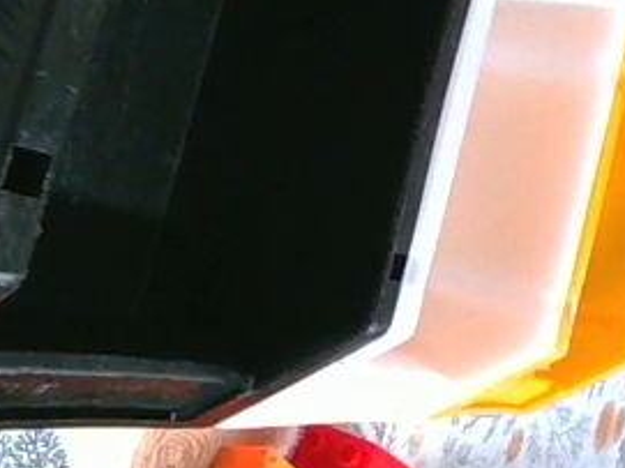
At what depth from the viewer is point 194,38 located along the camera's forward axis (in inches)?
10.30

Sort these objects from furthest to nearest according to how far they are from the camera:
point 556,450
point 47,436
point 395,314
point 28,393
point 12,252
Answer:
point 556,450 → point 47,436 → point 395,314 → point 28,393 → point 12,252

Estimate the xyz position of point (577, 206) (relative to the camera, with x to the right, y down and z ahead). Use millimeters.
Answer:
(98, -10, 324)

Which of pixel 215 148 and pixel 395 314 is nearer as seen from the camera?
pixel 395 314

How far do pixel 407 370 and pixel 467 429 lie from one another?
0.553 ft

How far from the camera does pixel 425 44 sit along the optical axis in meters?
0.227

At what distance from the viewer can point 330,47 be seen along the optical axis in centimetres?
24.3

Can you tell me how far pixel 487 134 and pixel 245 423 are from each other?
0.500 ft

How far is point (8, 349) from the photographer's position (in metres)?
0.185

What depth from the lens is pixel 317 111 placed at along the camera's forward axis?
24.3cm

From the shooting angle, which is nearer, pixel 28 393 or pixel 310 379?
pixel 28 393

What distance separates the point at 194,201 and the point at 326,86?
0.052 meters

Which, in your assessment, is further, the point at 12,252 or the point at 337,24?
the point at 337,24

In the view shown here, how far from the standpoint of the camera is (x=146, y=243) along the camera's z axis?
26.2 centimetres

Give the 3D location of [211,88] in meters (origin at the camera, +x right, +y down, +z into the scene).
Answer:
(-0.029, -0.043, 0.264)

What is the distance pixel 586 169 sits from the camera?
1.066ft

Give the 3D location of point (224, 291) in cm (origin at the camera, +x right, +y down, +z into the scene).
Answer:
(-2.4, 1.6, 25.0)

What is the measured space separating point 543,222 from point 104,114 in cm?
16.7

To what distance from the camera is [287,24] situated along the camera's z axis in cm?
25.3

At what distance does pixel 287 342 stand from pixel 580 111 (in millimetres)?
157

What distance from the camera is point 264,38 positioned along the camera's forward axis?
0.256 meters

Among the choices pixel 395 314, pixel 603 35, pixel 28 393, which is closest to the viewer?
pixel 28 393
